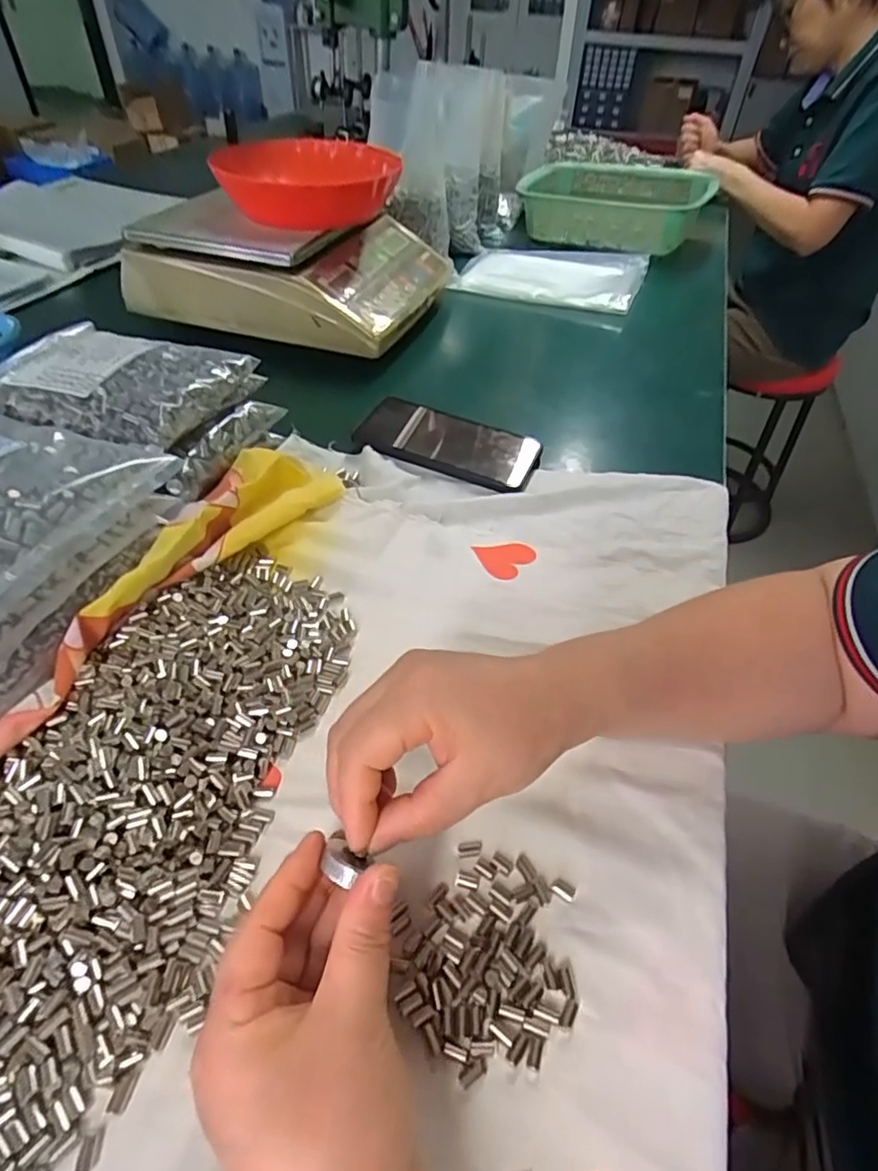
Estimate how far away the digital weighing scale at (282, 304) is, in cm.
73.3
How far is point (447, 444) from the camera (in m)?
0.53
